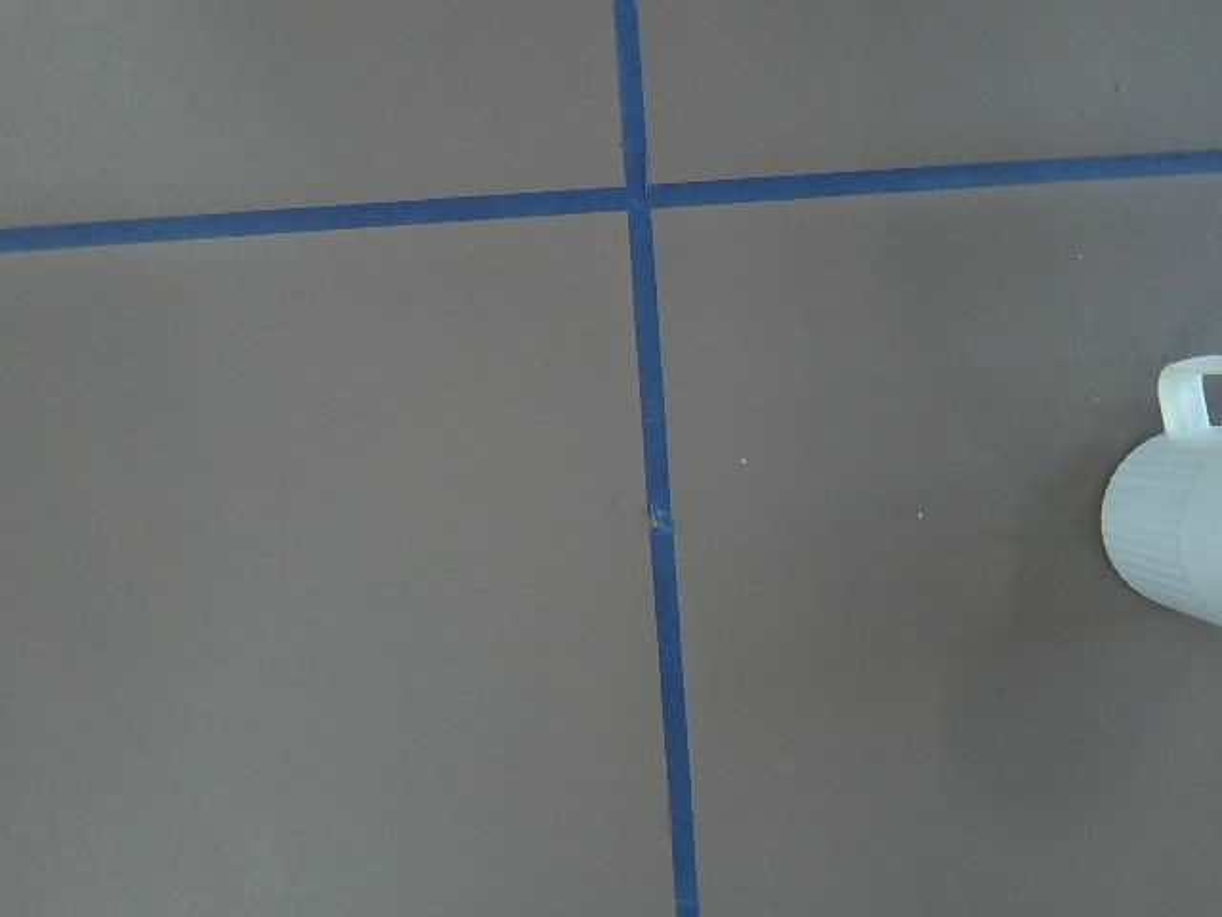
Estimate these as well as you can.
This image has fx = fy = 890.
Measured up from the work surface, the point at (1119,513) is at 16 mm.
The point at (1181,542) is 57 mm above the work surface.
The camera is 375 mm above the work surface.
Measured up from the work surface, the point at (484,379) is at 0 mm.
